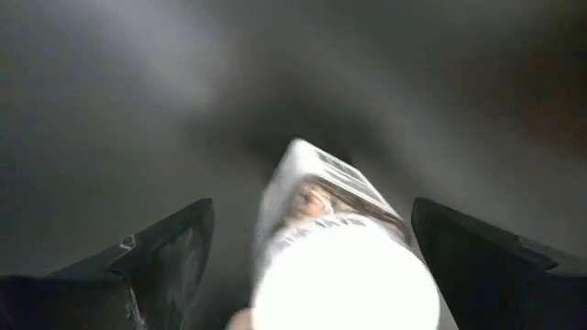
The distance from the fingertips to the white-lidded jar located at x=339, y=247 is 1.6 in.
